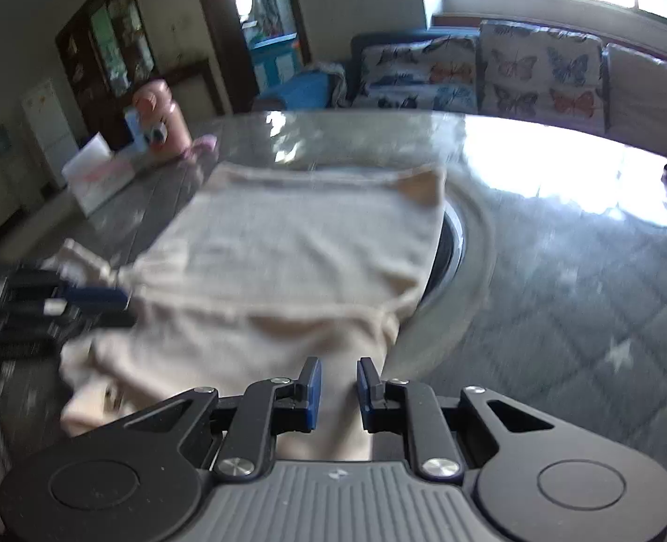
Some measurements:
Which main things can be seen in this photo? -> Gripper, cloth, table, pink container, cushions, sofa, cabinet
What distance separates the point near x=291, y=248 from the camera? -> It's roughly 304 mm from the lens.
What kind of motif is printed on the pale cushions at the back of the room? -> Butterflies
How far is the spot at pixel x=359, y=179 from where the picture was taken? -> The camera is 371 mm from the spot at pixel x=359, y=179.
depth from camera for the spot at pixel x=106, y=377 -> Looks like 209 mm.
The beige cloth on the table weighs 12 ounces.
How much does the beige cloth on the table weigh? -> The beige cloth weighs 12 ounces.
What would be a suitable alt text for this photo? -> A robot gripper faces a beige cloth lying on a shiny dark table in a living room.
